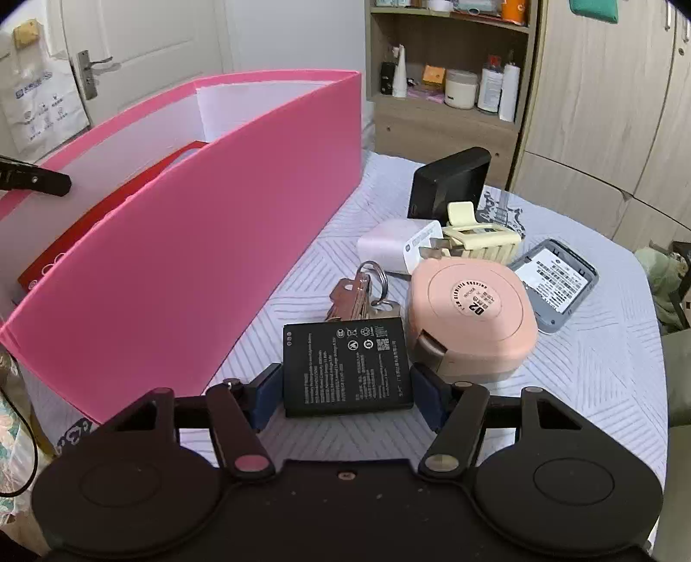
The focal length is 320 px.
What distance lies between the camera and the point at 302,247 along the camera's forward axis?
23.2 cm

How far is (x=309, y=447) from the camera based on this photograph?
0.470ft

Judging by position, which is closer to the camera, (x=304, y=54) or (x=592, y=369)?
(x=592, y=369)

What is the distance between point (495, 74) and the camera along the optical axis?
0.739m

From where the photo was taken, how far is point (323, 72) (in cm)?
23.5

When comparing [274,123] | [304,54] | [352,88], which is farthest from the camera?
[304,54]

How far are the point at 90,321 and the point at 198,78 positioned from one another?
1.625 meters

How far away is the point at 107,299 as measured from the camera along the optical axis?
0.302ft

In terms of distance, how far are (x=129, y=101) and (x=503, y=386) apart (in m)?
1.459

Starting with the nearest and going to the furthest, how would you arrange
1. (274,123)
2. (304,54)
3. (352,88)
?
(274,123), (352,88), (304,54)

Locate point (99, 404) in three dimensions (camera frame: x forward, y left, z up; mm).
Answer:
(96, 98, -42)

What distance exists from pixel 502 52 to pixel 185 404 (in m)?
1.318

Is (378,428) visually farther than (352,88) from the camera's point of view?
No

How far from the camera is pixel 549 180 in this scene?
2.641ft

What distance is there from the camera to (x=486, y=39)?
79.4cm

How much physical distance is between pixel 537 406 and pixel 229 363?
0.157 meters

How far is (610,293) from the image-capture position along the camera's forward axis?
8.14 inches

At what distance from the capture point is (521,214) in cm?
27.7

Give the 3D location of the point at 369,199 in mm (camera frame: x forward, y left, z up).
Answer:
(285, -21, 90)

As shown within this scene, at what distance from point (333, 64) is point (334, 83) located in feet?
4.403

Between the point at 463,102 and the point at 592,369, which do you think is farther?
the point at 463,102

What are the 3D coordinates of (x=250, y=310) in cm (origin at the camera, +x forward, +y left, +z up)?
(19.0, 5.8, -0.7)

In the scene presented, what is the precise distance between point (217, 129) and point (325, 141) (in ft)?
0.643
